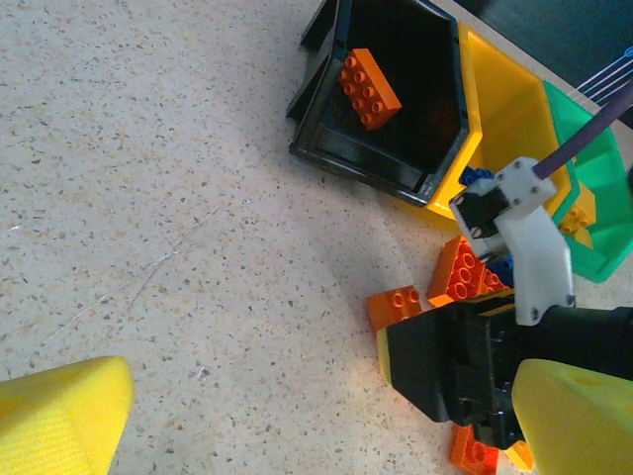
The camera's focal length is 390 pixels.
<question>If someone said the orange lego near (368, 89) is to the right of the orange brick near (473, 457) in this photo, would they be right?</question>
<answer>no</answer>
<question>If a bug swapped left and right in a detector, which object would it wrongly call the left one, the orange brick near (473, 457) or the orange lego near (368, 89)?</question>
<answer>the orange brick</answer>
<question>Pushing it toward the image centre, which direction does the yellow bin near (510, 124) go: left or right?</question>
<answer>left</answer>
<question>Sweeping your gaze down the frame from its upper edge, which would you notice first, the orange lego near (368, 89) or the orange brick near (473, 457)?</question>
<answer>the orange lego</answer>
